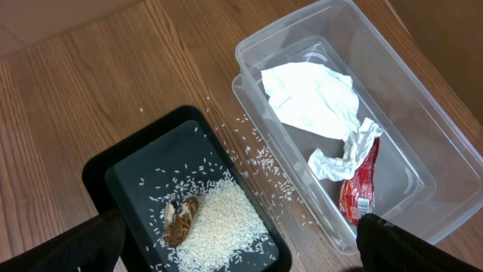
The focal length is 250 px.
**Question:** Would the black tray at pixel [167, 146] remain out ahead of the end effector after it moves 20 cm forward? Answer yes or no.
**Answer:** yes

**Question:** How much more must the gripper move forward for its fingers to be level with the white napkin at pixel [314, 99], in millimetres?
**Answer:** 307

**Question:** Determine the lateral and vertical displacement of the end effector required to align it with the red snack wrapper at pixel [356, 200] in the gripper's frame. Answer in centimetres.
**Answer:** right by 16.7 / down by 16.9

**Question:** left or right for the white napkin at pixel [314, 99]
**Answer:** right

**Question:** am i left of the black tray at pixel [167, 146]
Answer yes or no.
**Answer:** no

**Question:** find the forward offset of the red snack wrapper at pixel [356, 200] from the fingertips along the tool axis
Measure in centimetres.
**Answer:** 21.0

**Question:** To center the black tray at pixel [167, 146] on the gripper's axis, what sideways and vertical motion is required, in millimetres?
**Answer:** left by 118 / down by 110

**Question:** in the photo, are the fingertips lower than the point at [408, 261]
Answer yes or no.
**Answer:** no

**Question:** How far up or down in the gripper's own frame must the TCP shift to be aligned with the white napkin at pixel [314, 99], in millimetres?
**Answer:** down by 46

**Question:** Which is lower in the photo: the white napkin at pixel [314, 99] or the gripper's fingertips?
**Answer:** the gripper's fingertips

